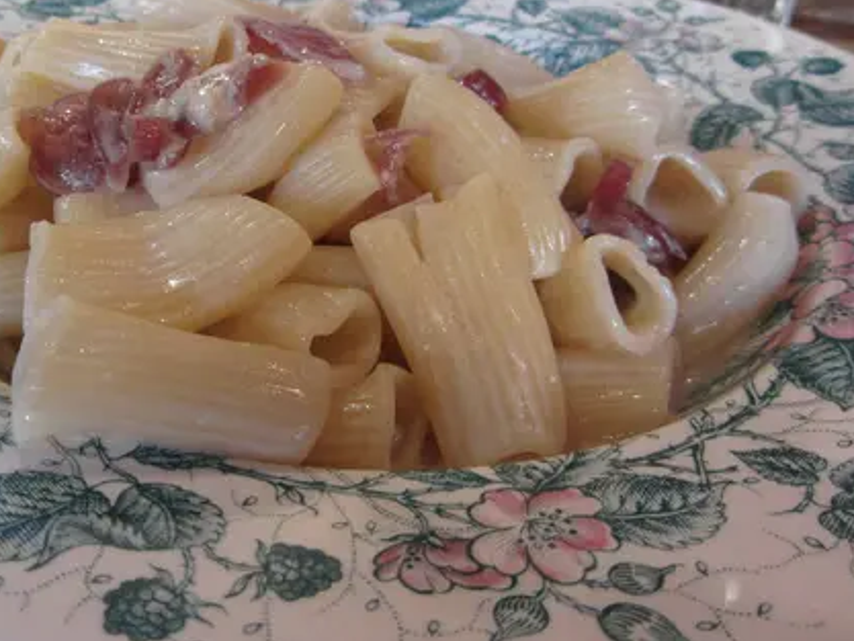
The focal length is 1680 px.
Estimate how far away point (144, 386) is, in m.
0.260
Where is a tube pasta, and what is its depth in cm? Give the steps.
Pixel: (164, 388)
Opposite edges: (17, 363), (328, 408)
Size in pixels = √((328 − 17)² + (408 − 363)²) = 314 px
Physical size ≈ 4.9 cm
Distance = focal length × physical size / size in pixels = 1680 × 4.9 / 314 = 26.2 cm
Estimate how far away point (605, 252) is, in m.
0.301
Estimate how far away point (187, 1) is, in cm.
36.6
